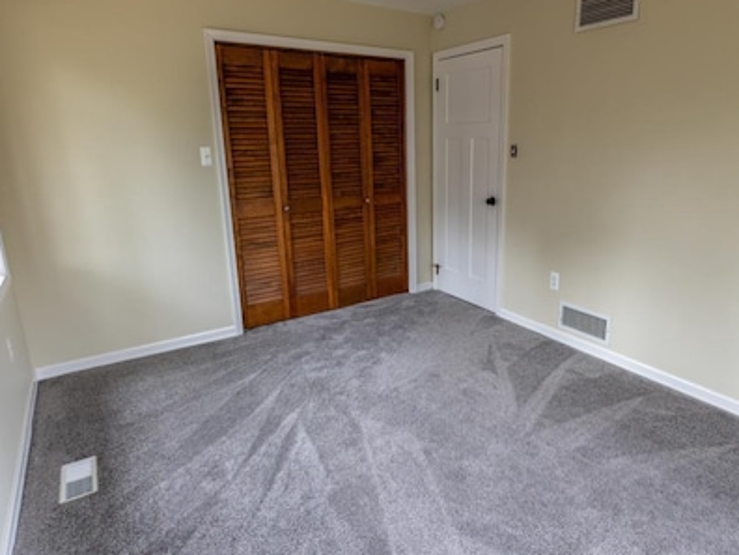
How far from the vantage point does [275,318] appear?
3.77m

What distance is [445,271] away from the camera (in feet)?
14.0

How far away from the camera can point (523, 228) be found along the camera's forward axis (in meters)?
3.35

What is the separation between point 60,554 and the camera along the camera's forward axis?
1.81 meters

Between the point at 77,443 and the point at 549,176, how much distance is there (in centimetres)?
307

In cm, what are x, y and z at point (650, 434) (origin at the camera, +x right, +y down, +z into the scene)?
(138, 76, 222)

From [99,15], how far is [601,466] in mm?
3567

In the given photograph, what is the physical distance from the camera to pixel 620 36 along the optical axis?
8.12 ft

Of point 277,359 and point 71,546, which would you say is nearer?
point 71,546

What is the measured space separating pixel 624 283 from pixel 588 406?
0.80m

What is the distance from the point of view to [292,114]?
3425mm

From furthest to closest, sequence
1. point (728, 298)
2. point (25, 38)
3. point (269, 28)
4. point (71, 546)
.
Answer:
point (269, 28) > point (25, 38) > point (728, 298) > point (71, 546)

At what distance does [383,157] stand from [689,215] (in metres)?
2.31

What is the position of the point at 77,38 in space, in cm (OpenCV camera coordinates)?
(-164, -137, 276)

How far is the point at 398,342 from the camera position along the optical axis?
3.34m

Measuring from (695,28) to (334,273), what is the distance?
2.87m

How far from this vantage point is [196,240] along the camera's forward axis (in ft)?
11.0

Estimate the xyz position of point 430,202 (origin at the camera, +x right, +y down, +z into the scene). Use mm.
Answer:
(579, -692, 4222)

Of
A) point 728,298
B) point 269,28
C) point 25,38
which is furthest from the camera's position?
point 269,28

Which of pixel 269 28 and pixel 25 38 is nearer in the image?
pixel 25 38

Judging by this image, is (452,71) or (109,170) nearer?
(109,170)

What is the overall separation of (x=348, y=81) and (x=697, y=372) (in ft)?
10.0

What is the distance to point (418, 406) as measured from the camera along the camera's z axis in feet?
8.45
